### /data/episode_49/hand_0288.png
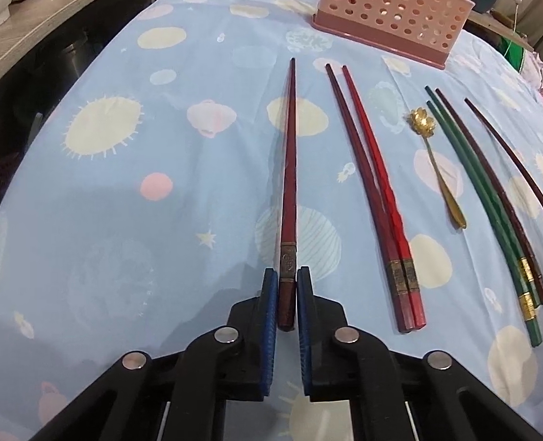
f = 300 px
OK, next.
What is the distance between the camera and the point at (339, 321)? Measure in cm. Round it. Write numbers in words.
Nine centimetres.
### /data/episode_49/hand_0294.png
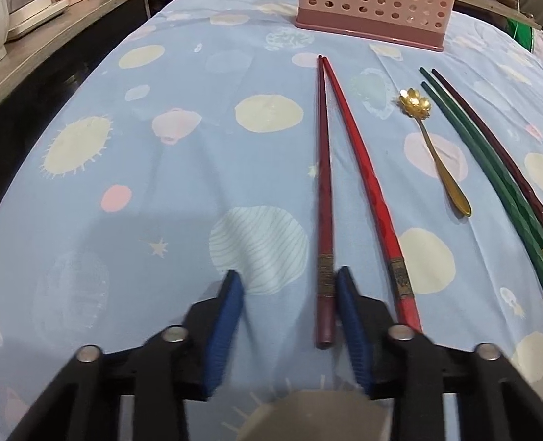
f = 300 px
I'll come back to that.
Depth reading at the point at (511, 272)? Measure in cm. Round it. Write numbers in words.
Twelve centimetres.
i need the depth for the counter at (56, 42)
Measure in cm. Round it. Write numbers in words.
Twenty-six centimetres.
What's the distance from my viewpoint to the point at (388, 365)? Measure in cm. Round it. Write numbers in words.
Seven centimetres.
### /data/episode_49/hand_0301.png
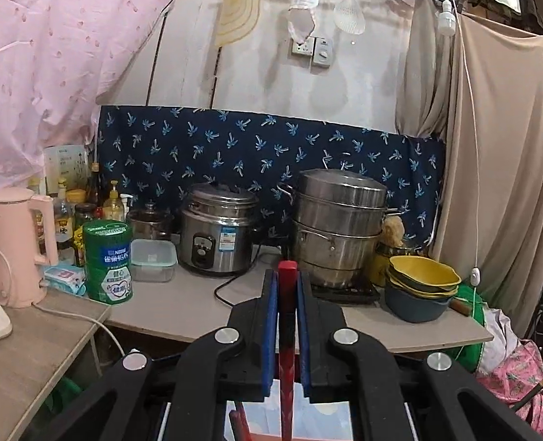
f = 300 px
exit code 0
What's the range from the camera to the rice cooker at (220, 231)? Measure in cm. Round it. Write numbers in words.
Eighty-eight centimetres.
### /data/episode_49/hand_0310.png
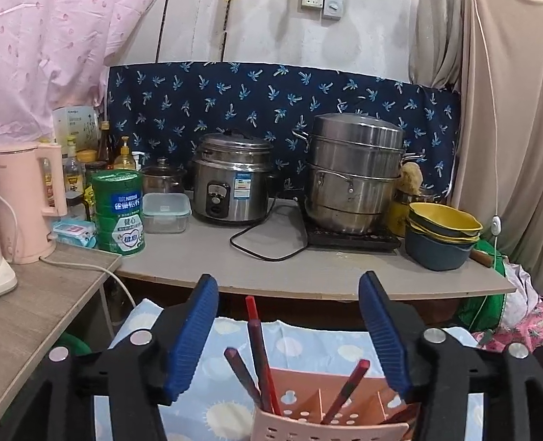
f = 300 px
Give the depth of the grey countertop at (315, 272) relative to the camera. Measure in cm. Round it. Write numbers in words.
Seventy-one centimetres.
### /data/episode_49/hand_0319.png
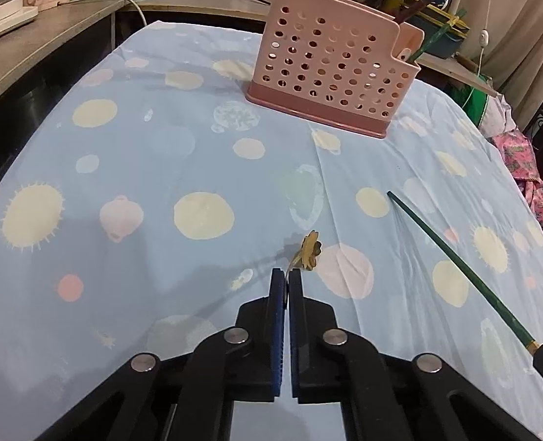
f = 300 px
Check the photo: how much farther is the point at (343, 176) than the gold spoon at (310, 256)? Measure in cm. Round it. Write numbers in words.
Seven centimetres.
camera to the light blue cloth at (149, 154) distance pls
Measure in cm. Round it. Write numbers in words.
Twenty-five centimetres.
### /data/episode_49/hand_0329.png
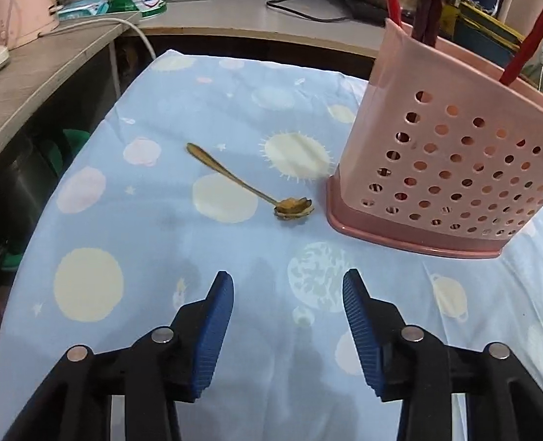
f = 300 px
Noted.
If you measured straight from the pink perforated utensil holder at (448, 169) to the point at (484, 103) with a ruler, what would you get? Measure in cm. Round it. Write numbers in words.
Five centimetres.
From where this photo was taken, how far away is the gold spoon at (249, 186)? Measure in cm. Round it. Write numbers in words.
Twenty-three centimetres.
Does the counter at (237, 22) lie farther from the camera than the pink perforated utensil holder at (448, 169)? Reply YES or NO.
YES.
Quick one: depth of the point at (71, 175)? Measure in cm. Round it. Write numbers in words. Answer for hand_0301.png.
Ninety-four centimetres.
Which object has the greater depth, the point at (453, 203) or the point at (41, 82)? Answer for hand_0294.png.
The point at (41, 82).
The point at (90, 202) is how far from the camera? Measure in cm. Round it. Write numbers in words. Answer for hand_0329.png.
Twenty centimetres.
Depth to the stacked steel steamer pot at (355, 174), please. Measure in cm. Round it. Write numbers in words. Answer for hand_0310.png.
Seventy-six centimetres.
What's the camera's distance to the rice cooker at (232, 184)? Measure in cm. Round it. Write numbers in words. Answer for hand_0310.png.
Eighty-five centimetres.
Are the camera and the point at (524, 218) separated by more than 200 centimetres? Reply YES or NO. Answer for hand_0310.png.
NO.
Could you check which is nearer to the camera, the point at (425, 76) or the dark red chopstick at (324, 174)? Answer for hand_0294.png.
The dark red chopstick at (324, 174).
